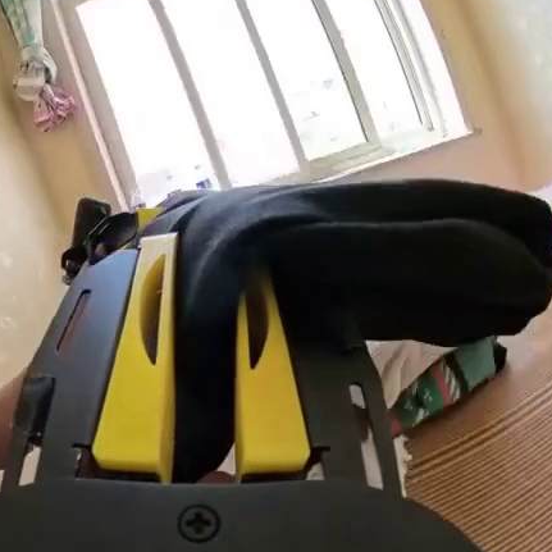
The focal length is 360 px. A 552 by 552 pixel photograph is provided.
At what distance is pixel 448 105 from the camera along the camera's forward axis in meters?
1.650

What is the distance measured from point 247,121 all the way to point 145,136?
19.70 inches

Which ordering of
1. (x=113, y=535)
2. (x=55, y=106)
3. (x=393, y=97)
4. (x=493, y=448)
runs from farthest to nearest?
(x=393, y=97), (x=55, y=106), (x=493, y=448), (x=113, y=535)

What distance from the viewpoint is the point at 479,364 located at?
0.587m

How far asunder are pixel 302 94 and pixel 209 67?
1.566ft

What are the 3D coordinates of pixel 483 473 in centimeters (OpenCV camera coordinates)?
(31.9, 28.9, 45.8)

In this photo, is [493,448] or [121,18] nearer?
[493,448]

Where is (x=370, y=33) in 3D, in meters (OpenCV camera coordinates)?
(0.562, -1.250, 1.639)

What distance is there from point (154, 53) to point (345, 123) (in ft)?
3.339

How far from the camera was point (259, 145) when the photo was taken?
164.1 cm

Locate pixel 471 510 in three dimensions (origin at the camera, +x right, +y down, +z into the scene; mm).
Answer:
(284, 319, 412)

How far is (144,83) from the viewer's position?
4.922 feet

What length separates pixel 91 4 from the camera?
1349mm

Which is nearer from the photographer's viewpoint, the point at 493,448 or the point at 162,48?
the point at 493,448

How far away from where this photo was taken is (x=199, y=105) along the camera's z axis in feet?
5.085

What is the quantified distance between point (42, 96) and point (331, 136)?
54.41 inches

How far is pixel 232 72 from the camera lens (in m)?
1.555

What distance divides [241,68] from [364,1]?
32.11 inches

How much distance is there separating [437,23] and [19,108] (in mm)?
2083

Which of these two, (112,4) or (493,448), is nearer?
(493,448)

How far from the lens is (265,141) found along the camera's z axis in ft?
5.392

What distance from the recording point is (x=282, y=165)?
1.681 meters

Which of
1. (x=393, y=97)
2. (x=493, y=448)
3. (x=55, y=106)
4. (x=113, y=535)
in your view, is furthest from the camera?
(x=393, y=97)
